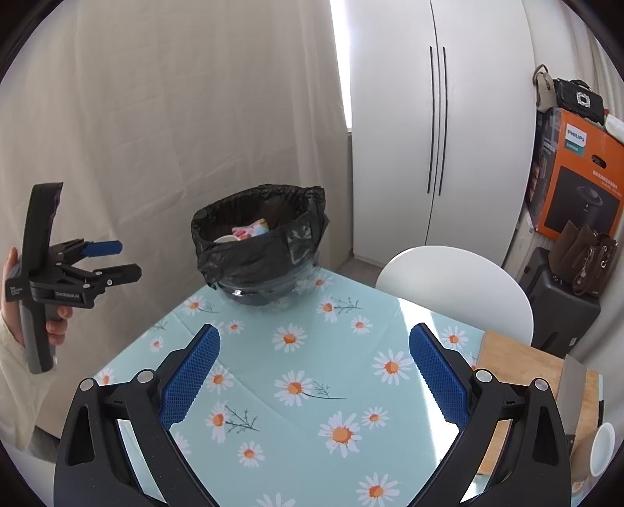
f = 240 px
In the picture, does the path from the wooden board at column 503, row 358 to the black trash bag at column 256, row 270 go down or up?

Up

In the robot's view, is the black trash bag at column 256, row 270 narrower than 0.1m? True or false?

False

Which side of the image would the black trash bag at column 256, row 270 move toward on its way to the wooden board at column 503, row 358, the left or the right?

Right

